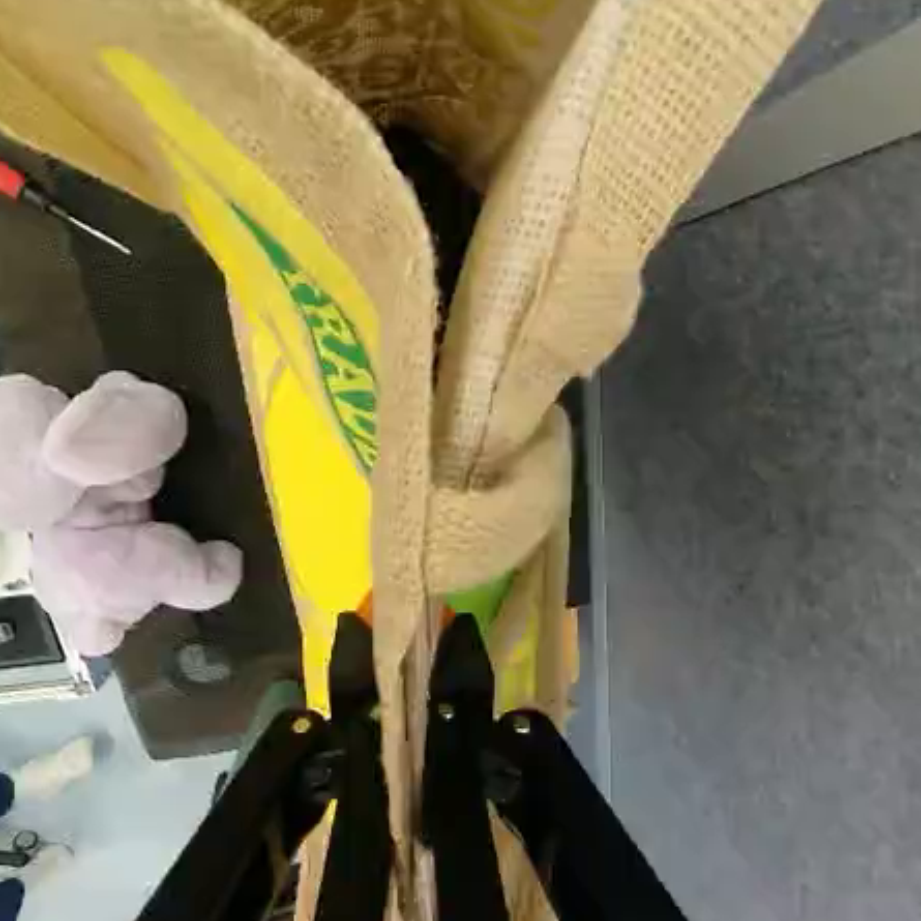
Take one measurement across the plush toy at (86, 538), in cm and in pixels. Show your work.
True size ~ 24.3 cm
Endpoints: (16, 375), (125, 627)
Size in pixels = sqrt((125 - 16)**2 + (627 - 375)**2) = 275 px
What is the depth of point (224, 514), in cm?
57.2
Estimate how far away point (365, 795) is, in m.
0.106
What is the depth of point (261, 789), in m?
0.107
